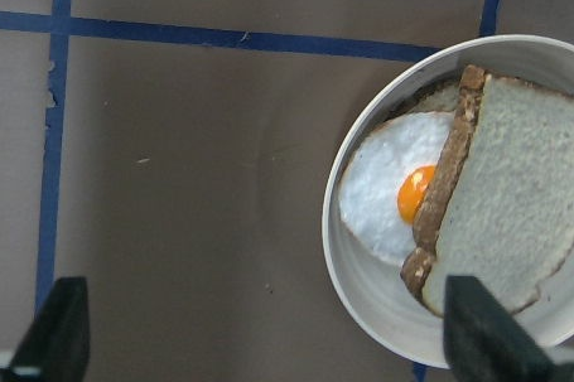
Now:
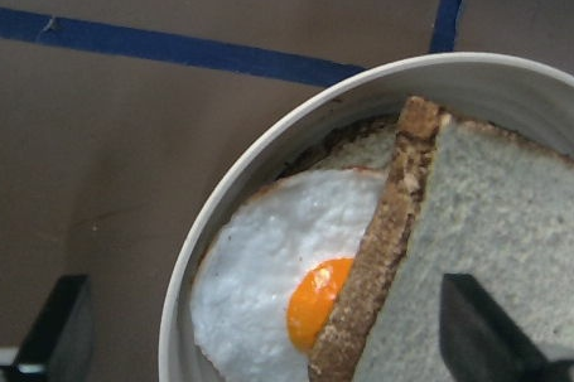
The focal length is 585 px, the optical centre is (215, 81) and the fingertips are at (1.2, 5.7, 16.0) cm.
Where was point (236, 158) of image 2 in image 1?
[358, 110]
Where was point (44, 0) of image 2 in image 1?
[241, 22]
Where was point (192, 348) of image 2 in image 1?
[337, 226]
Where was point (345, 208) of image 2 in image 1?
[429, 136]
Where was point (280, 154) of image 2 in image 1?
[387, 105]
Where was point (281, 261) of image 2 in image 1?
[392, 169]
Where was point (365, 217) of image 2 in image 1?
[442, 140]
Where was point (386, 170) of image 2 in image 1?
[454, 111]
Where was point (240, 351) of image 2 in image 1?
[369, 224]
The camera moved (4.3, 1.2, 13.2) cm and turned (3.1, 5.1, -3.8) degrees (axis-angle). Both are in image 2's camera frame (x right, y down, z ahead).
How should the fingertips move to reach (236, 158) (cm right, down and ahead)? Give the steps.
Same point in image 1: (358, 110)
Lens distortion: small
With the camera's turn undone = (358, 110) rotated by (-3.1, -5.1, 3.8) degrees = (301, 149)
Parallax in x = 301 - 236 = 65 px
Pixels from centre = 301 - 215 = 86 px
Depth = (focal length * move right - pixels from centre * move ahead) / parallax = (585 * 4.3 - 86 * 13.2) / 65 = (2515.5 - 1135.2) / 65 = 1380.3 / 65 = 21.2 cm
Right of the camera = (x - centre x) * depth / focal length = (236 - 215) * 21.2 / 585 = 0.8 cm
Down from the camera = (y - centre y) * depth / focal length = (158 - 81) * 21.2 / 585 = 2.8 cm
Offset = (right, down, depth) - fingertips = (0.8, 2.8, 21.2) - (1.2, 5.7, 16.0) = (-0.4, -2.9, 5.2) cm
Between the fingers? no
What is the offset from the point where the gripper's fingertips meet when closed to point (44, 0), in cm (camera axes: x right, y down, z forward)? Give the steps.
Same point in image 1: (241, 22)
Lens distortion: small
With the camera's turn undone = (241, 22) rotated by (-3.1, -5.1, 3.8) degrees = (192, 54)
Parallax in x = 192 - 44 = 148 px
Pixels from centre = 192 - 215 = -23 px
Depth = (focal length * move right - pixels from centre * move ahead) / parallax = (585 * 4.3 - (-23) * 13.2) / 148 = (2515.5 - (-303.6)) / 148 = 2819.1 / 148 = 19.0 cm
Right of the camera = (x - centre x) * depth / focal length = (44 - 215) * 19.0 / 585 = -5.6 cm
Down from the camera = (y - centre y) * depth / focal length = (0 - 81) * 19.0 / 585 = -2.6 cm
Offset = (right, down, depth) - fingertips = (-5.6, -2.6, 19.0) - (1.2, 5.7, 16.0) = (-6.8, -8.3, 3.0) cm
Between the fingers? no
